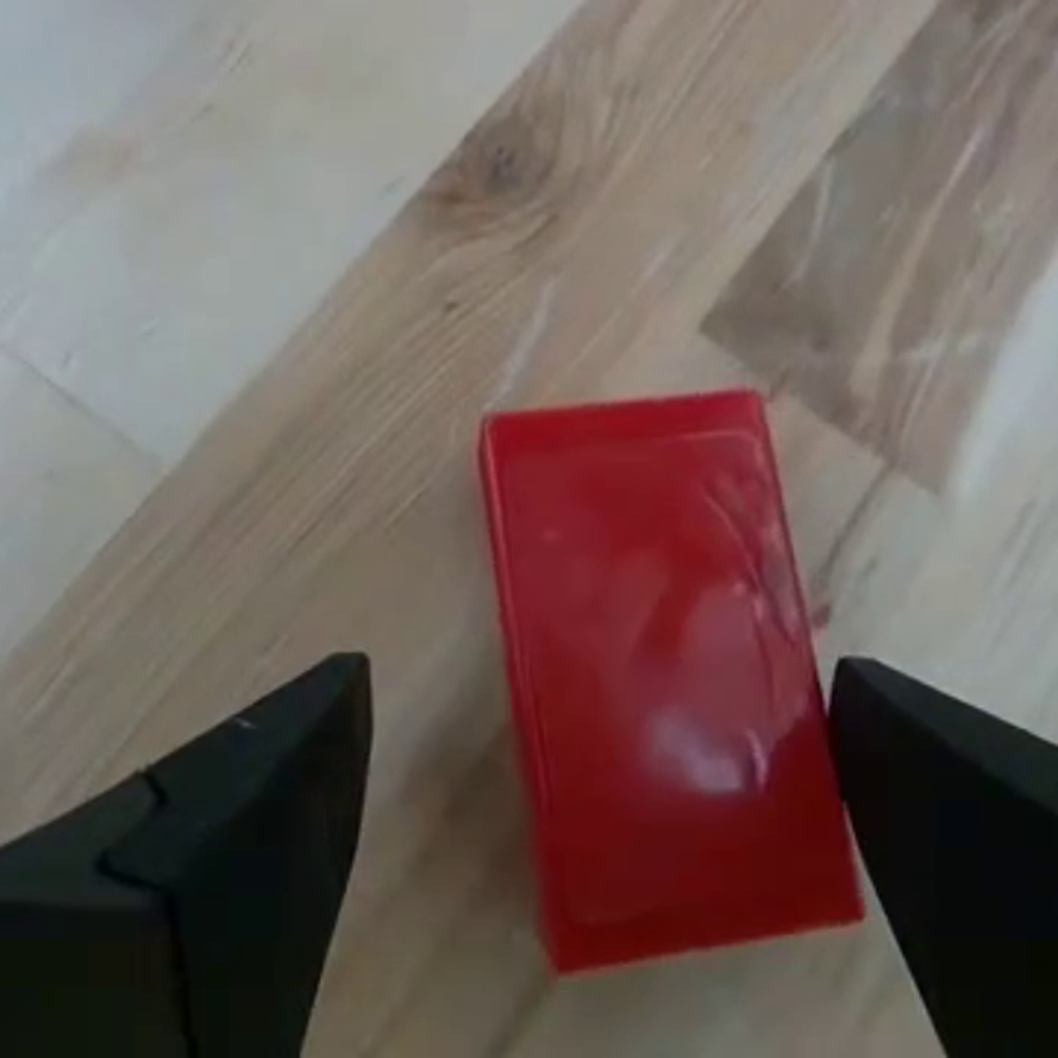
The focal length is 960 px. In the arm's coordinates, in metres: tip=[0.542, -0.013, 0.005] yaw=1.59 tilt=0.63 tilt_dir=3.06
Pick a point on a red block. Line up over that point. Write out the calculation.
Red block: at (665, 677)
Where the gripper would land: (606, 695)
Offset right in the image ≈ 0.006 m
Offset up in the image ≈ 0.002 m
Image right, in the arm's axes = (cos(yaw), sin(yaw)) = (cos(1.59), sin(1.59)) = (-0.019, 1.000)
Image up, in the arm's axes = (-sin(yaw), cos(yaw)) = (-1.000, -0.019)
Move = offset right · image right + offset up · image up = 0.006 · (-0.019, 1.000) + 0.002 · (-1.000, -0.019) = (-0.002, 0.006) m
Target = tip + move = (0.542, -0.013) + (-0.002, 0.006) = (0.540, -0.007) m
Length of the move = √((-0.002)² + 0.006²) = 0.006 m
Lined up before the move (within 0.02 m)? 0.006 < 0.02, so yes
